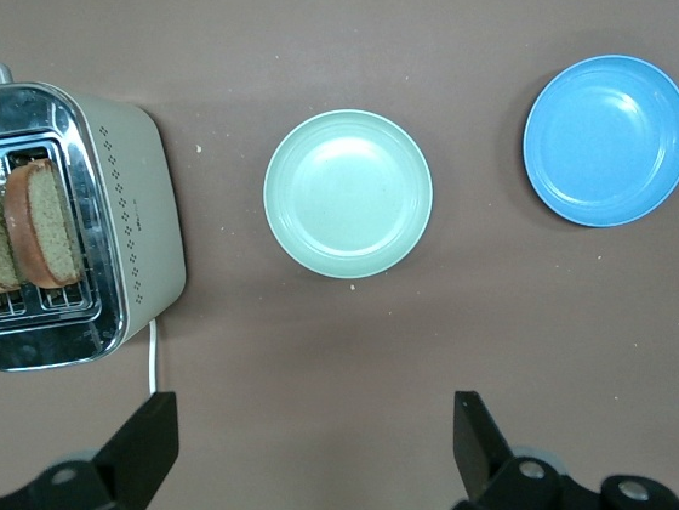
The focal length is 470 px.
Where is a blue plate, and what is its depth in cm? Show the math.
Pixel: (608, 134)
Edge pixels: (546, 201), (669, 79)
Size in the image = √((669 − 546)² + (201 − 79)²) = 173 px
Physical size ≈ 19.9 cm
Depth = focal length × physical size ÷ size in the image = 470 × 19.9 ÷ 173 = 54.1 cm
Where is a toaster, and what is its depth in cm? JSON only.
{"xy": [102, 142], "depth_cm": 41.5}
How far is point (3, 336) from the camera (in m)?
0.411
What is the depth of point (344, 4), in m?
0.546
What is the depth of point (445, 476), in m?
0.631
